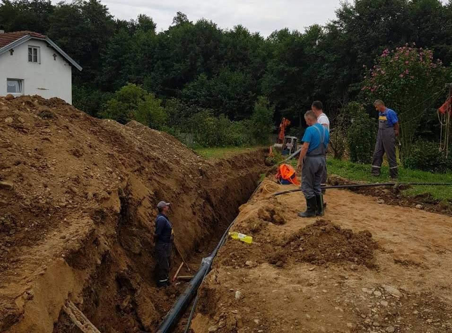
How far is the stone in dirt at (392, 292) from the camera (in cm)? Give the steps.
Edges: (384, 286), (401, 296)
True size ~ 22.7 cm
Size in the image = sqrt((401 - 384)**2 + (296 - 286)**2) = 20 px
Focal length ~ 400 px
Distance = focal length * true size / size in the image = 400 * 22.7 / 20 = 454.0 cm
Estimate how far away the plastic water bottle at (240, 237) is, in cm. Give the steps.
Edges: (228, 233), (253, 241)
True size ~ 39.5 cm
Size in the image = sqrt((253 - 228)**2 + (241 - 233)**2) = 26 px
Distance = focal length * true size / size in the image = 400 * 39.5 / 26 = 607.7 cm
